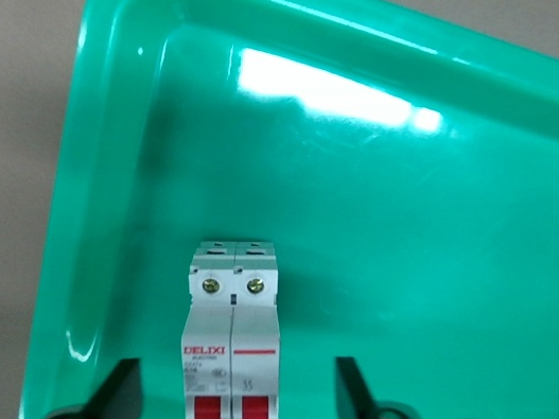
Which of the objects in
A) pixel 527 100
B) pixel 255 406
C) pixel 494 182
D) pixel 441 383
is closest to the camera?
pixel 255 406

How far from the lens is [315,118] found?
0.187 meters

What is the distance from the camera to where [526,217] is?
20.3cm

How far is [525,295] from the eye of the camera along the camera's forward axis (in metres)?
0.213

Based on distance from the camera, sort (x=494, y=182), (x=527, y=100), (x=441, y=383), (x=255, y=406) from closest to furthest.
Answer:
(x=255, y=406) < (x=527, y=100) < (x=494, y=182) < (x=441, y=383)

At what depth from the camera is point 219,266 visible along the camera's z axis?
0.166m

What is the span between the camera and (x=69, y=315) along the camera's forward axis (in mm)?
181

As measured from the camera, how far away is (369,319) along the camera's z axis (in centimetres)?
21.3

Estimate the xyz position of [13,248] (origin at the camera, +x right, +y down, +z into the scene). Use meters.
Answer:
(-0.131, 0.019, 0.195)

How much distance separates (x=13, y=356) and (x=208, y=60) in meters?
0.183

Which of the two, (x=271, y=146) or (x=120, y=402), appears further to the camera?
(x=271, y=146)

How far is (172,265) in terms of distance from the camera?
0.200 metres

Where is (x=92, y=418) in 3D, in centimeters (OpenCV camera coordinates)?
(-5.3, 5.9, 11.2)

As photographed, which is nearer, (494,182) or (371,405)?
(371,405)

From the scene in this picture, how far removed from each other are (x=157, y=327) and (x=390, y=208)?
0.132 m

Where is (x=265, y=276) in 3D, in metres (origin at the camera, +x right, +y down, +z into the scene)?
(-0.006, 0.027, 0.164)

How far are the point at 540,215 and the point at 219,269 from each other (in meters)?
0.158

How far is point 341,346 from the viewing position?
21.6 cm

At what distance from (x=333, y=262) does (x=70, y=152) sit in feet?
0.420

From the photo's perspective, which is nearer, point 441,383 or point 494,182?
point 494,182

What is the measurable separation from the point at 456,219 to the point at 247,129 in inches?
4.30

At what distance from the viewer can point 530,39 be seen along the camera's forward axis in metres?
0.186

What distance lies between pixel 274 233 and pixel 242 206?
0.021 m
